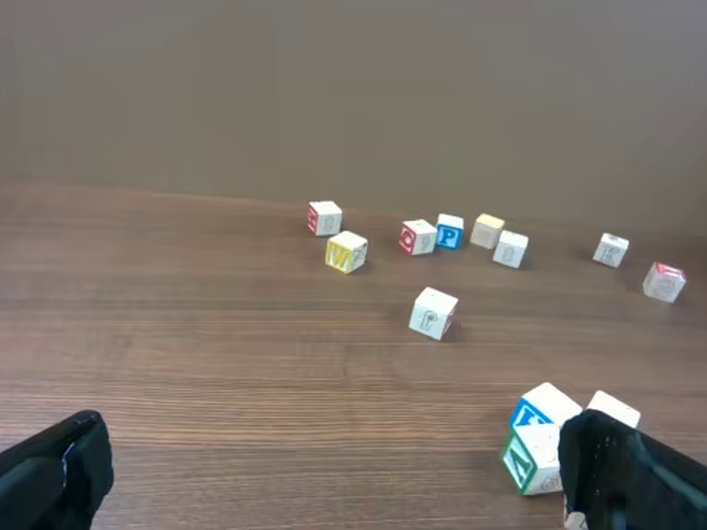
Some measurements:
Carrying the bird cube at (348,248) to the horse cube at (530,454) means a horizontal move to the right in the frame.
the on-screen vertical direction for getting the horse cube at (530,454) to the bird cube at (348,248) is up
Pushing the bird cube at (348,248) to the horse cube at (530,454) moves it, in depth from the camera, closer
